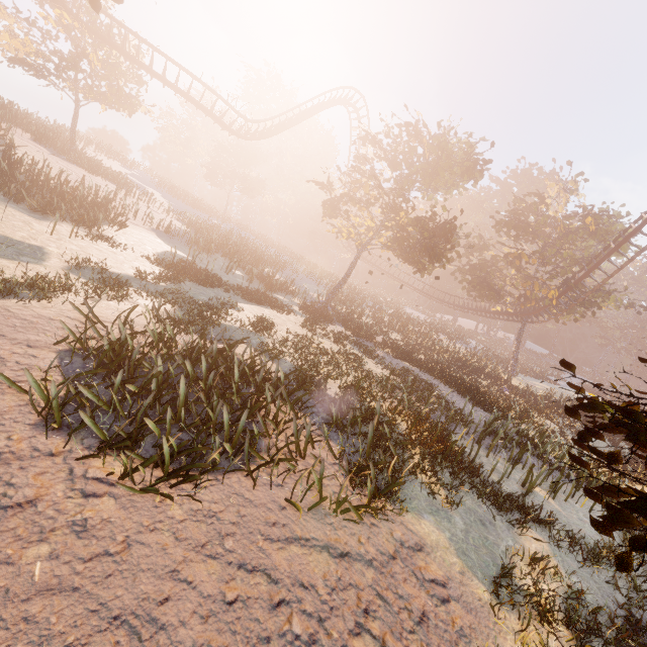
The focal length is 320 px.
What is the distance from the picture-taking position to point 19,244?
34.3ft

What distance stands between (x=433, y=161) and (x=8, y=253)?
73.3 ft

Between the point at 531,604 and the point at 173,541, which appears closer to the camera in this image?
the point at 173,541

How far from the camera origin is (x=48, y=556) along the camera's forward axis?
309 cm

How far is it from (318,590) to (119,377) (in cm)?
436

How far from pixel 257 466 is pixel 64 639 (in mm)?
2887

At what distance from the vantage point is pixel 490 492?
8.16 metres

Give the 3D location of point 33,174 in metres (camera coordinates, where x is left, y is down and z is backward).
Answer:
(14.95, -7.70, -16.70)

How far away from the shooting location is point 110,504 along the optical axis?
3836 mm

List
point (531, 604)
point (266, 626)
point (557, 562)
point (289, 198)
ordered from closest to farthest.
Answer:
point (266, 626)
point (531, 604)
point (557, 562)
point (289, 198)

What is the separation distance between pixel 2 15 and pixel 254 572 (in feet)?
111

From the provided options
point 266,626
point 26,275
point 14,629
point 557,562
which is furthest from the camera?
point 26,275

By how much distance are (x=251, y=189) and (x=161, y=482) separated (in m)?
48.7

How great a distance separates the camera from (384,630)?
4.00 metres

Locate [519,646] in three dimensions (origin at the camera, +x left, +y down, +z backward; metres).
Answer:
(-2.80, 4.63, -4.64)

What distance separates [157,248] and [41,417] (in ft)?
49.9

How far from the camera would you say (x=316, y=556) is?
4449mm

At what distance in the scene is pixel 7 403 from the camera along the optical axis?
15.2 feet

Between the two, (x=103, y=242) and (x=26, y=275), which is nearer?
(x=26, y=275)

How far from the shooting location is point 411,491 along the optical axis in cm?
672

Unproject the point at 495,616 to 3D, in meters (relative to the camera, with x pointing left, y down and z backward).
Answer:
(-2.58, 4.38, -4.84)

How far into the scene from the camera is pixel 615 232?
30781 millimetres

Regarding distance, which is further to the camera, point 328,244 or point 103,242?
point 328,244
